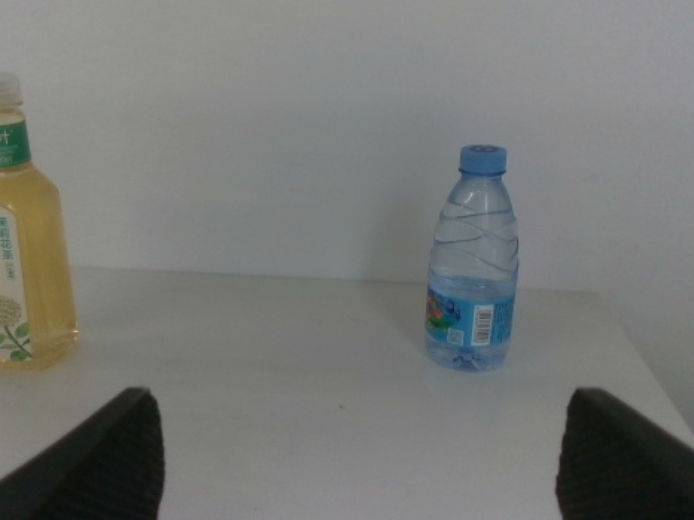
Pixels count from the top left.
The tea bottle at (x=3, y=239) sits 40cm from the gripper's fingertips.
